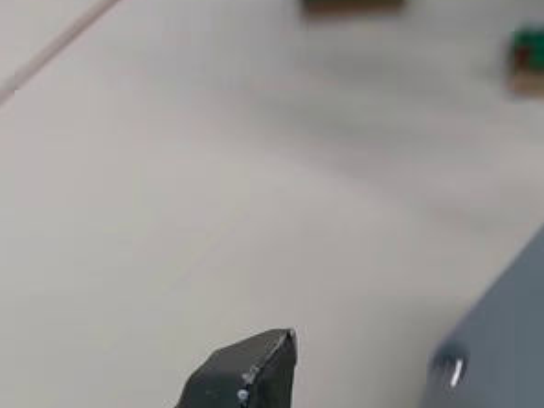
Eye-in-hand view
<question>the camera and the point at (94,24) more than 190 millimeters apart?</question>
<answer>Yes</answer>
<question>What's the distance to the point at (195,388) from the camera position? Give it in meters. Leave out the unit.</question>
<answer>0.073</answer>
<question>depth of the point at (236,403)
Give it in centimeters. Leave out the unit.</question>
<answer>7.0</answer>
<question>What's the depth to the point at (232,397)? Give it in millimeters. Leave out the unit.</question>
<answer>71</answer>
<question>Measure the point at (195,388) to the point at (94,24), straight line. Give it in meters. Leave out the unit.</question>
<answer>0.288</answer>
